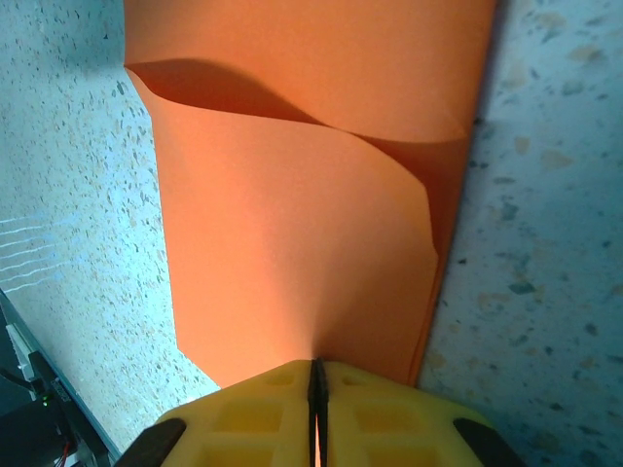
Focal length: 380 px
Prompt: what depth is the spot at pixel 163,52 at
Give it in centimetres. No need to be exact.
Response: 10 centimetres.

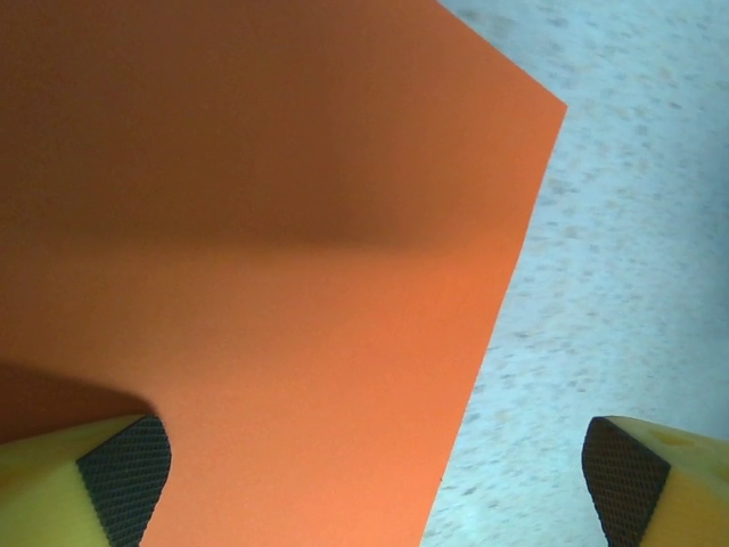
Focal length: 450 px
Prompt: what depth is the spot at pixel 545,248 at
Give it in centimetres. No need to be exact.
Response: 16 centimetres.

